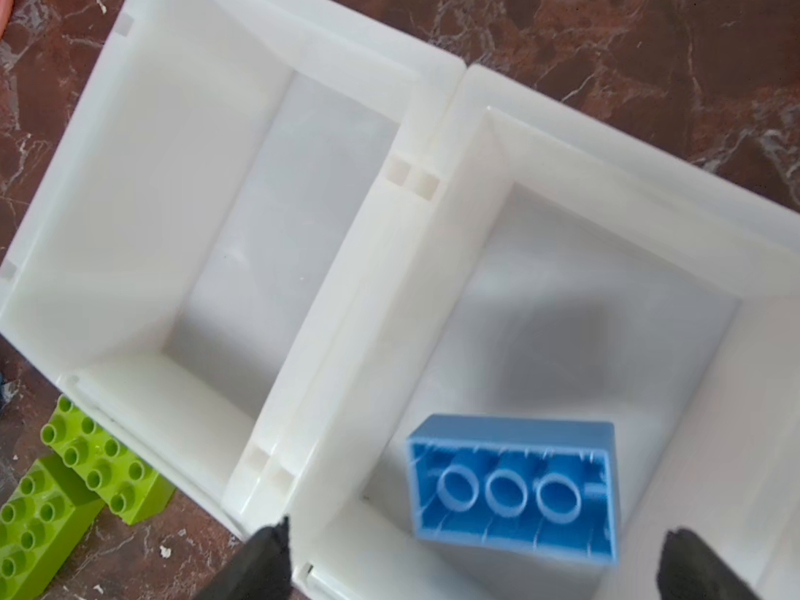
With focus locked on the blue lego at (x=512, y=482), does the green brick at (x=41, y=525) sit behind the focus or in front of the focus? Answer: behind the focus
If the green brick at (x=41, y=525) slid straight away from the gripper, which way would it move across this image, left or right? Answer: left
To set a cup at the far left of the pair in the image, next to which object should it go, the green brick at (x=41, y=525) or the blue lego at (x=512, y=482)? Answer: the green brick
